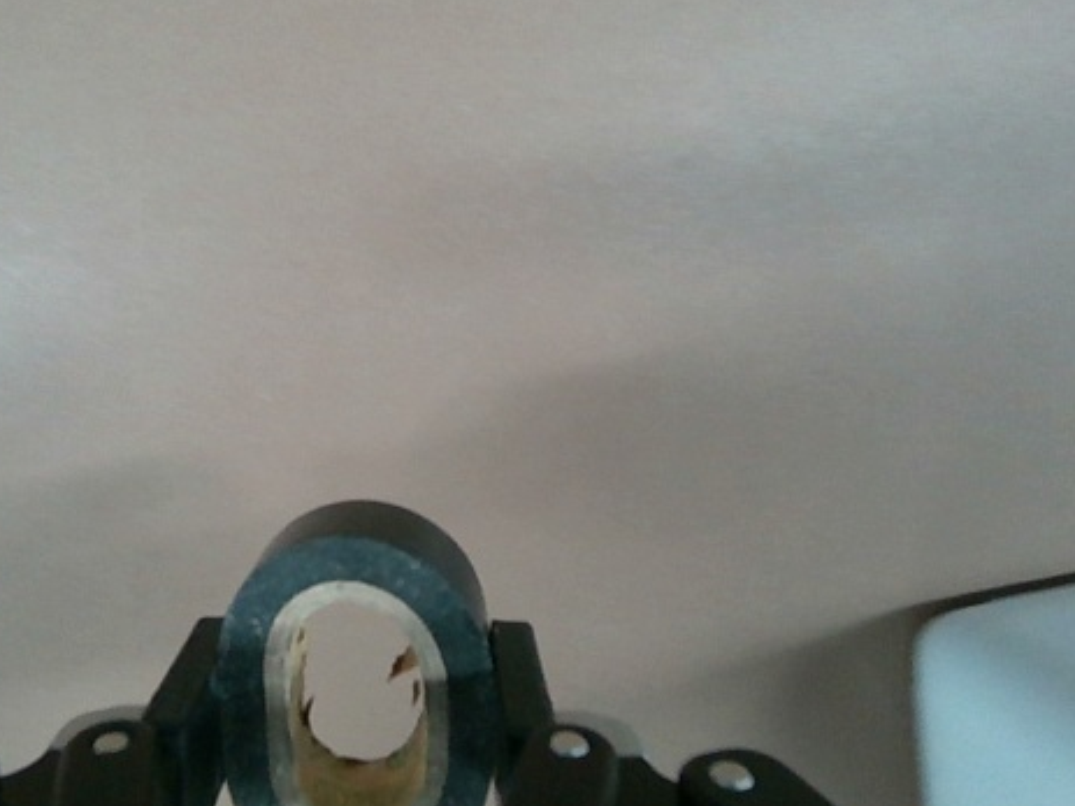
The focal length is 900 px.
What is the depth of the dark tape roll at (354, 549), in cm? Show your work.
Physical span ≈ 4.3 cm
Opposite edges: (222, 712), (496, 673)
Span in the image = √((496 - 222)² + (712 - 673)²) = 277 px
Depth = focal length · physical span / span in the image = 900 · 4.3 / 277 = 14.0 cm
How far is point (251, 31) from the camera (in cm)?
26.3
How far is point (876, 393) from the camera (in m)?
0.292
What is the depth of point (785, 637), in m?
0.301
